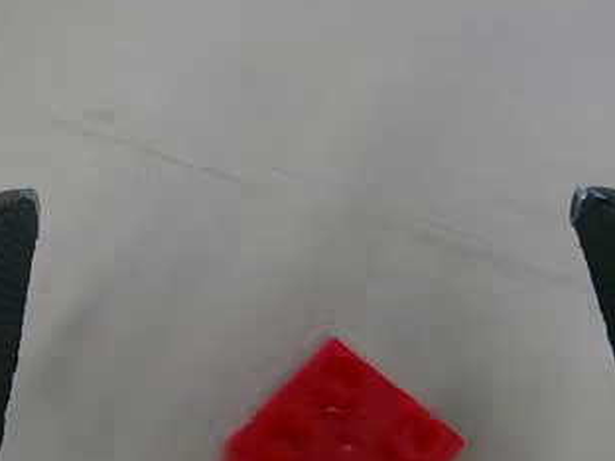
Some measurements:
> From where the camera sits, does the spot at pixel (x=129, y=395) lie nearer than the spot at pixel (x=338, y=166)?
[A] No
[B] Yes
B
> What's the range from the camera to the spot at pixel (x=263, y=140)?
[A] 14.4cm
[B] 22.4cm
B
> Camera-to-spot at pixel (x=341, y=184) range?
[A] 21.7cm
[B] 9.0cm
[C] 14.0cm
A
